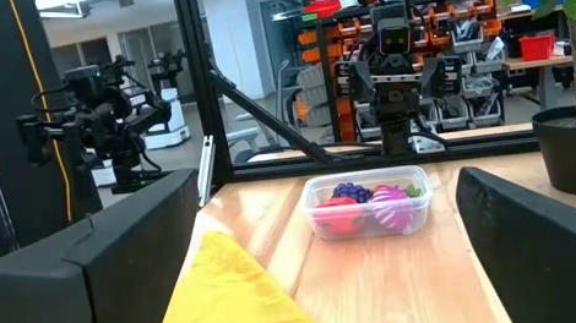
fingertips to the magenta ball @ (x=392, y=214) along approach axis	319 millimetres
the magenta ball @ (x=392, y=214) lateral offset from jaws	Right: 119 millimetres
